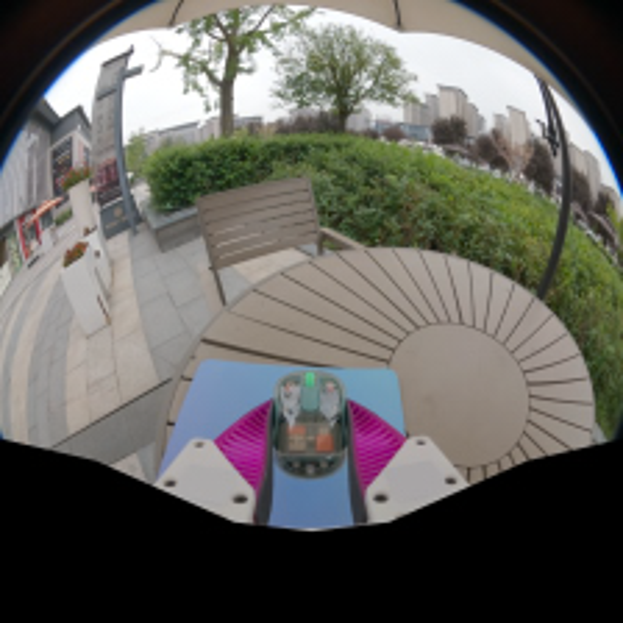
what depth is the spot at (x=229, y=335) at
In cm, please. ~36.2 centimetres.
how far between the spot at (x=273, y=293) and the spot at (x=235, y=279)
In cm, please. ~159.3 centimetres.
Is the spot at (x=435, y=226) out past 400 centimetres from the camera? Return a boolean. False
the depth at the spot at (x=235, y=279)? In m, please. ~1.918 metres.
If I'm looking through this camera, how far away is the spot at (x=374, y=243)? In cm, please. ~202.0 centimetres.
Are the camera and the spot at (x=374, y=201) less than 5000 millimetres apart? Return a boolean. True
